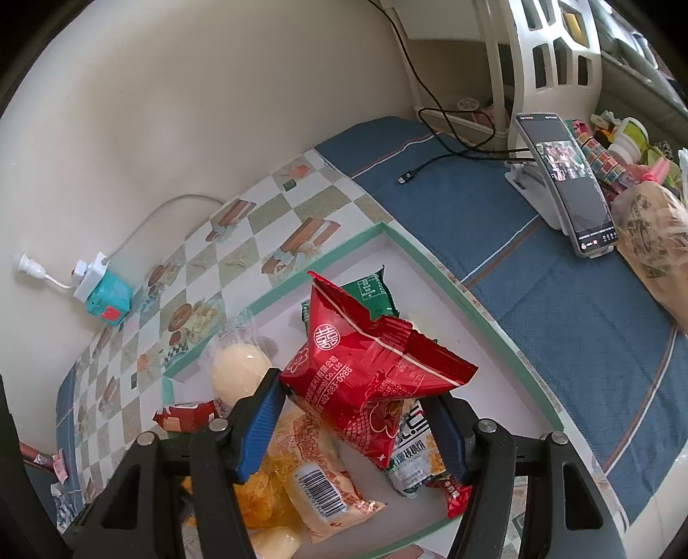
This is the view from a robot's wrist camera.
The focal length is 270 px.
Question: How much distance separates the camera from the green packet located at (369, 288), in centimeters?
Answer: About 20.8 centimeters from the camera.

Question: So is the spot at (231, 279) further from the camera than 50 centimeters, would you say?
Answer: No.

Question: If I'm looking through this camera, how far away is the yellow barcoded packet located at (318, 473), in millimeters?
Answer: Depth: 136 millimeters.

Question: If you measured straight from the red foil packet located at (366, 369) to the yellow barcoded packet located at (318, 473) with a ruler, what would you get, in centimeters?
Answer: About 9.8 centimeters.

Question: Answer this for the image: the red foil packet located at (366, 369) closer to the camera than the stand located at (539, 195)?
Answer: Yes.

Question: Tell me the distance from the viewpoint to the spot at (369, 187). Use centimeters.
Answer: Roughly 31.5 centimeters from the viewpoint.

